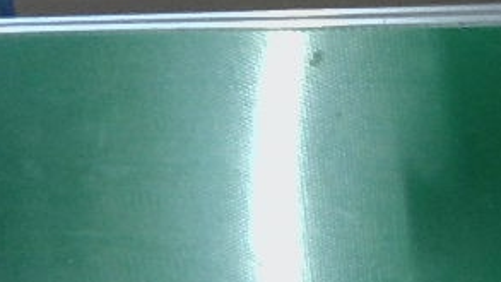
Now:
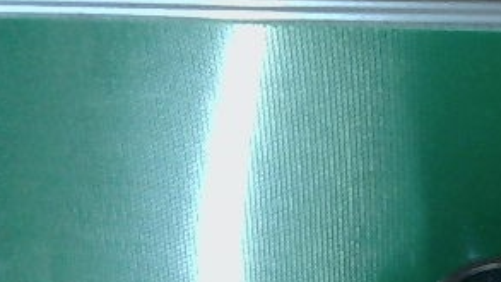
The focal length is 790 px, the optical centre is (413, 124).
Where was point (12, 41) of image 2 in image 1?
[127, 56]
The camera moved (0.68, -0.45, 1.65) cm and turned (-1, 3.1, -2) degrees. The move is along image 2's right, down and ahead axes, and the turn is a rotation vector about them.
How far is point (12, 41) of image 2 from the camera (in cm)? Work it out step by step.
In image 1: (127, 56)
Lens distortion: small
With the camera's turn undone = (127, 56) rotated by (1, -3.1, 2) degrees = (80, 30)
Disparity in x = 80 − 12 = 68 px
Pixels from centre = 80 − 413 = -333 px
Depth = (focal length × move right − pixels from centre × move ahead) ÷ disparity = (790 × 0.68 − (-333) × 1.65) ÷ 68 = (537.2 − (-549.45)) ÷ 68 = 1086.65 ÷ 68 = 16.0 cm
